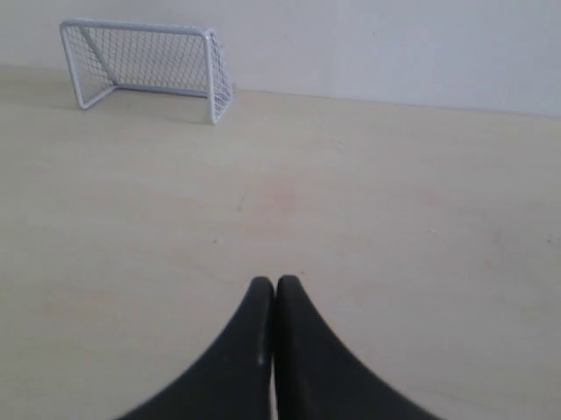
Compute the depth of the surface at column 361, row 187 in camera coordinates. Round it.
Somewhere near 47 centimeters.
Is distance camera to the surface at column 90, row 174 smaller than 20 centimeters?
No
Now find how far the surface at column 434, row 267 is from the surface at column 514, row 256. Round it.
About 7 centimeters.
